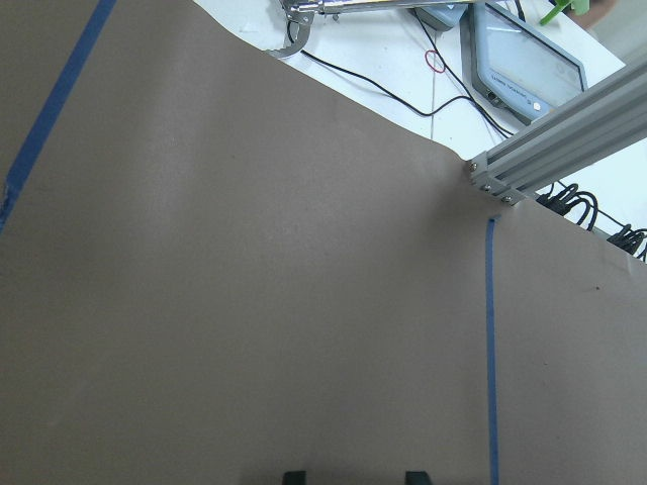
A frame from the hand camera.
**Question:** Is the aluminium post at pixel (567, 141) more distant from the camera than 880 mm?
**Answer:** No

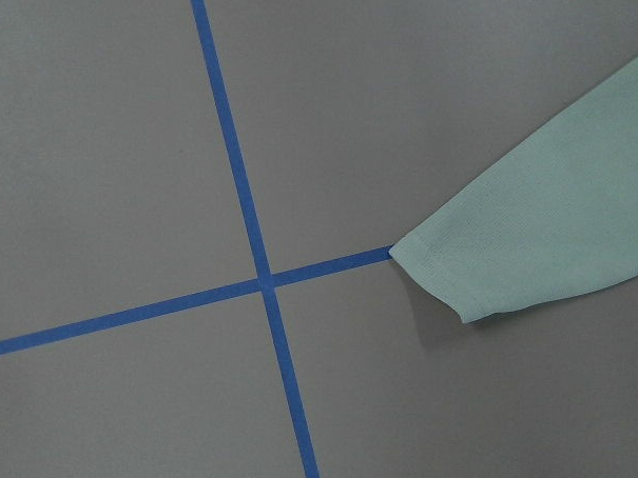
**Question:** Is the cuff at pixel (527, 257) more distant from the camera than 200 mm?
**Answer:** Yes

